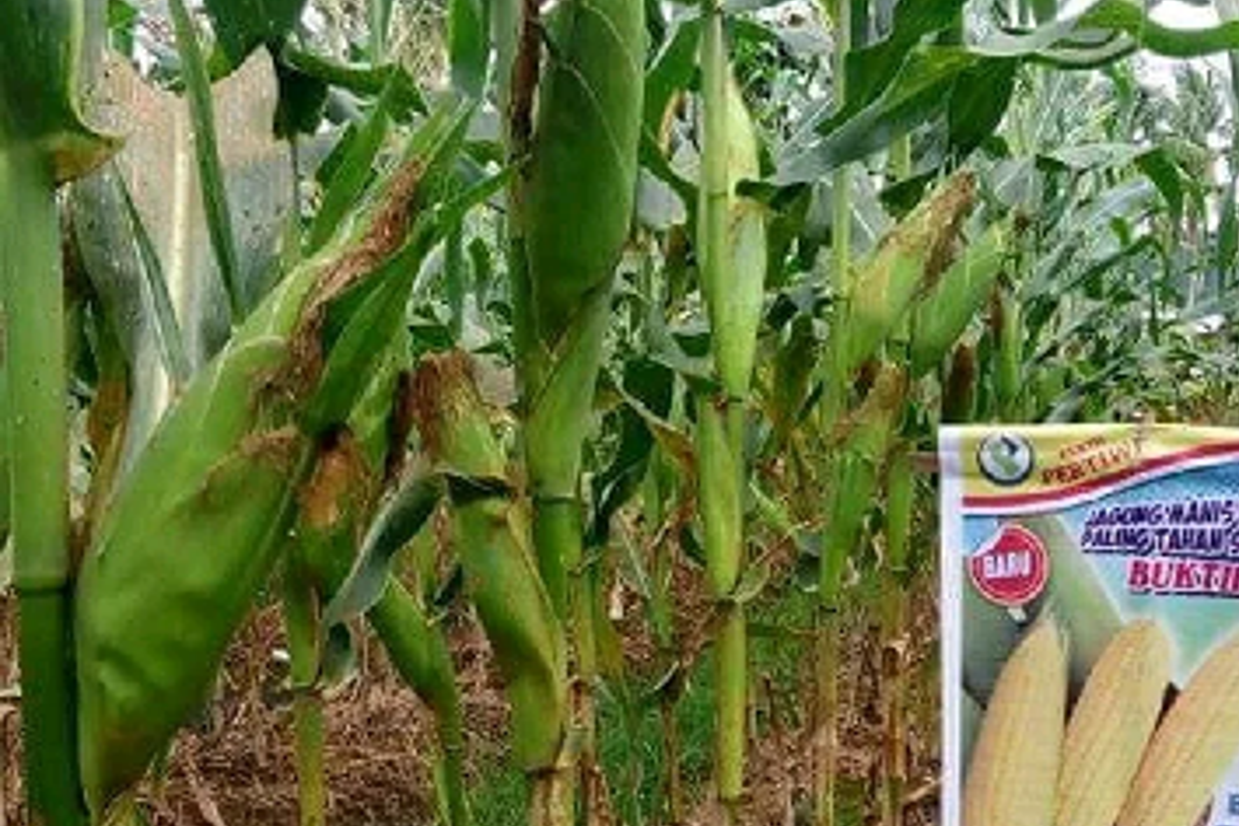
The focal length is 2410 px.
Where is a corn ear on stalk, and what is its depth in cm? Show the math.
Location: (222, 498)
Endpoints: (89, 806), (397, 183)
Apparent size = √((397 − 89)² + (806 − 183)²) = 695 px
Physical size ≈ 28.7 cm
Distance = focal length × physical size / apparent size = 2410 × 28.7 / 695 = 99.5 cm
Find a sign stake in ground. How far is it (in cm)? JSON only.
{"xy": [1149, 771], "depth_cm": 145.9}
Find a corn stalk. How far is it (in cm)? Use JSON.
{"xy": [827, 446], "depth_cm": 197.5}
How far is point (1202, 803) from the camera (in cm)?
145.2
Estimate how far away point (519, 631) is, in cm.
121.5
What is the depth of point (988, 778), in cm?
150.6
